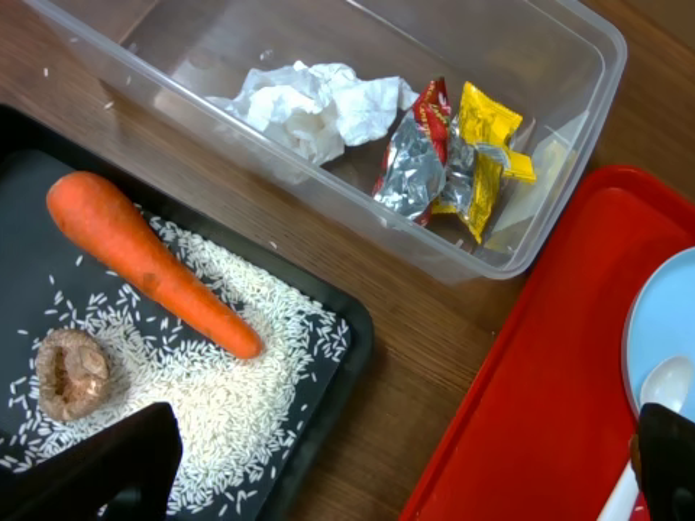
Told to pick the object farther right in the photo, which should the robot choose: the tissue or the carrot? Answer: The tissue.
With a barrier placed midway between the carrot and the tissue, which side of it in the image, right or left, would the arm reach to grab the carrot? Answer: Left.
If the screen darkens row by row starting at the top, which of the tissue or the carrot goes dark first? Answer: The tissue.
If you crop this photo from the bottom edge upward, is the tissue the last of the two to be cut away, compared with the carrot? Answer: Yes.
